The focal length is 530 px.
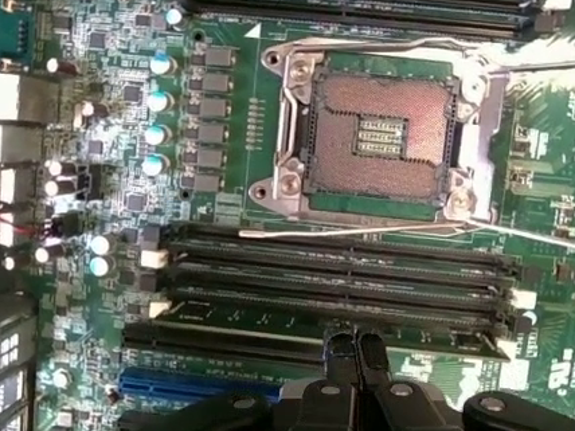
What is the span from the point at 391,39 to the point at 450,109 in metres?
0.04

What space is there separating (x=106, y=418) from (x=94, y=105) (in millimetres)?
140

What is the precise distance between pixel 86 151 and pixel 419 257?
0.489 feet

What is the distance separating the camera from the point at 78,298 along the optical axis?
0.789 feet

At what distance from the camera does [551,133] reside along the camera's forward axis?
0.21 m

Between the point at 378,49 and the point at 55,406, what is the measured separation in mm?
213

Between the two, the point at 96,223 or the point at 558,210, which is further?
the point at 96,223

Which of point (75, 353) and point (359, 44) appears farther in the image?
point (75, 353)

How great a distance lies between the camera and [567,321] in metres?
0.22

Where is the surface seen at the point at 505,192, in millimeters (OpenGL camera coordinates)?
(90, 9, -212)

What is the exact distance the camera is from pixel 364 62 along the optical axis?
212 millimetres

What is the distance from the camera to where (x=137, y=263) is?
0.771ft

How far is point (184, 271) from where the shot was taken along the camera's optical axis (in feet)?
0.74

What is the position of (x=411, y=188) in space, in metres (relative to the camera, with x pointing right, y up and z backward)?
(0.051, 0.011, -0.215)

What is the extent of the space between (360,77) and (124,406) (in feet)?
0.59

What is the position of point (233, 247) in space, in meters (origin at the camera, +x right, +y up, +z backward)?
(-0.023, -0.014, -0.227)

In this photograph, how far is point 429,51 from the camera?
20.9 centimetres

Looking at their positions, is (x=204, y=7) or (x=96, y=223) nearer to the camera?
(x=204, y=7)

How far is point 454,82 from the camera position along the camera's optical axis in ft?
0.68

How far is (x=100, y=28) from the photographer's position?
22.4cm

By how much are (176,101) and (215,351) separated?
0.11 metres
